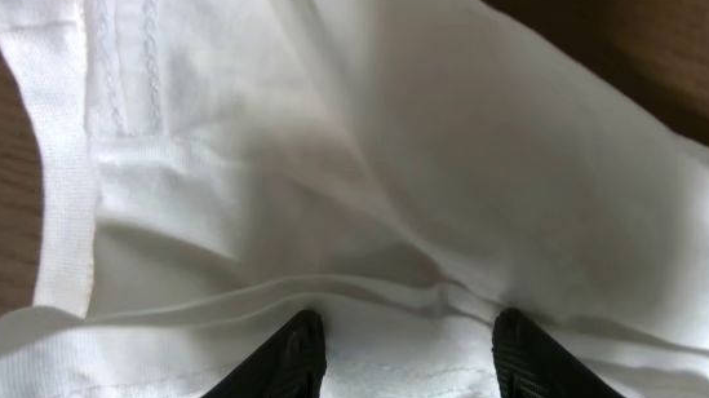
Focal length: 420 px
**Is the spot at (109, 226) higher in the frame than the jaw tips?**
Yes.

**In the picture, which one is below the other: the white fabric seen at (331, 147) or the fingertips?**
The fingertips appear below the white fabric seen at (331, 147) in the picture.

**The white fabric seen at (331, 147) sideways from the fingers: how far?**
Approximately 0.02 metres to the left.

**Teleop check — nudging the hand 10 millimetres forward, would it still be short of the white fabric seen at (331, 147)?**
yes

